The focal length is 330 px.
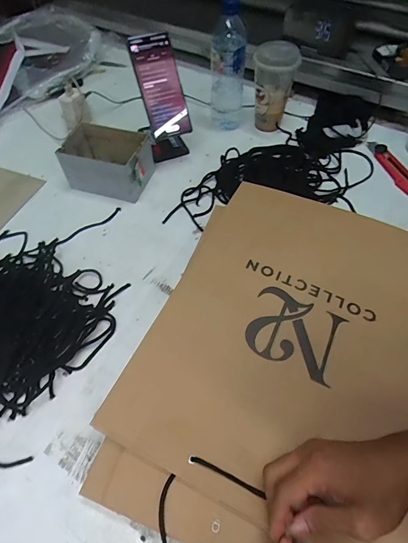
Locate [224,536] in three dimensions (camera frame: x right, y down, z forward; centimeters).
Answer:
(2.0, 25.7, 32.3)

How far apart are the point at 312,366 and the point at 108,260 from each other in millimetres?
346

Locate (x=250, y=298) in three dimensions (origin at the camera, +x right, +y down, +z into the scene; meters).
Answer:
(0.063, 0.036, 0.457)

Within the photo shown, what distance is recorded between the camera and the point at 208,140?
0.718 metres

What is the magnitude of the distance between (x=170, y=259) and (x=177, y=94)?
0.305 metres

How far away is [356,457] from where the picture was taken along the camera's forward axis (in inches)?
11.58

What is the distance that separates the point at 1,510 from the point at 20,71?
916 millimetres

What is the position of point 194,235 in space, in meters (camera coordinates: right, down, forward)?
(-0.017, -0.062, 0.570)

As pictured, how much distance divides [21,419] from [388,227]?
0.571 metres

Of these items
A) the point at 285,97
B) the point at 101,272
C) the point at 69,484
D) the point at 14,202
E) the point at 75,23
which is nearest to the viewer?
the point at 69,484

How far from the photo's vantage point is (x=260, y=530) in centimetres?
32.3

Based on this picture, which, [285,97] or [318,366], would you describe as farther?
[285,97]

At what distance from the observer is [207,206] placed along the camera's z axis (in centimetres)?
60.1

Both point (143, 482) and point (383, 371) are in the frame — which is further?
point (383, 371)

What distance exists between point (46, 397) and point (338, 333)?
15.15 inches

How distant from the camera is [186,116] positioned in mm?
617

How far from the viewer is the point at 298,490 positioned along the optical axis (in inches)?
11.24

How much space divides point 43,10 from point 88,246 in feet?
2.957

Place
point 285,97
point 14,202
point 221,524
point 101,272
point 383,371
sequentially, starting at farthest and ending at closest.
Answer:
point 285,97
point 14,202
point 101,272
point 383,371
point 221,524

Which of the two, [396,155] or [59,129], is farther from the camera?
[59,129]

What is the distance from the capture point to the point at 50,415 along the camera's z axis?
41.2 cm

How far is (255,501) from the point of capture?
32.8 cm

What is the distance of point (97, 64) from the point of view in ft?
2.957
